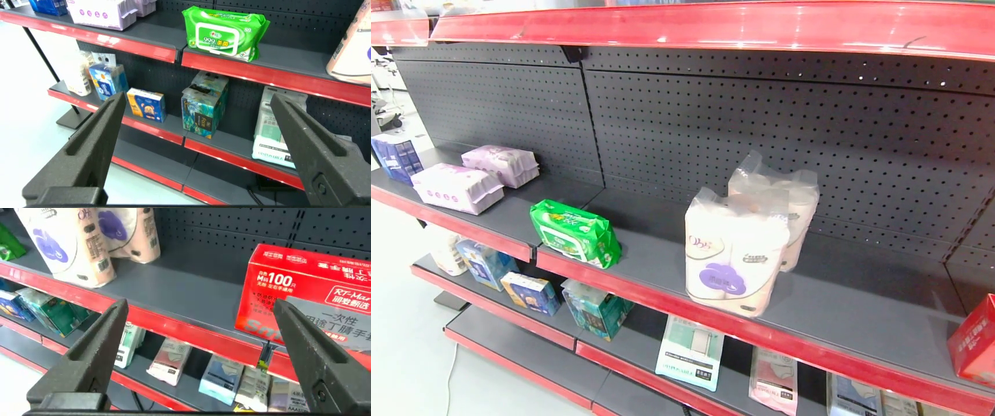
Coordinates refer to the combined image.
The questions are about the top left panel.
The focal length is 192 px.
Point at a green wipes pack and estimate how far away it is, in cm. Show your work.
Position in the image: (225, 32)
Opposite edges: (186, 29), (261, 38)
Apparent size = sqrt((261 - 186)^2 + (38 - 29)^2) = 76 px
Physical size ≈ 18.8 cm
Distance from the camera = focal length * physical size / apparent size = 192 * 18.8 / 76 = 47.5 cm
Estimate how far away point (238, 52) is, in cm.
47.8
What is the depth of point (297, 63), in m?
0.48
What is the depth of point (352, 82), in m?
0.42
